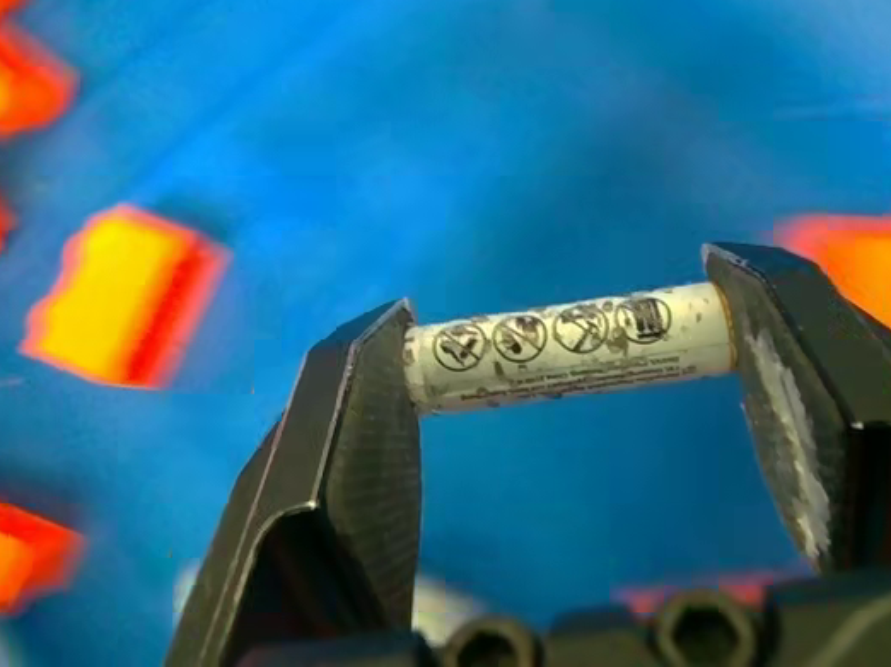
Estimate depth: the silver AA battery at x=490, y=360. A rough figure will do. 4 inches.
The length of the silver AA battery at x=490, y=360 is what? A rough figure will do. 2 inches.
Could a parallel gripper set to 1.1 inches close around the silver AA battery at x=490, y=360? Yep.
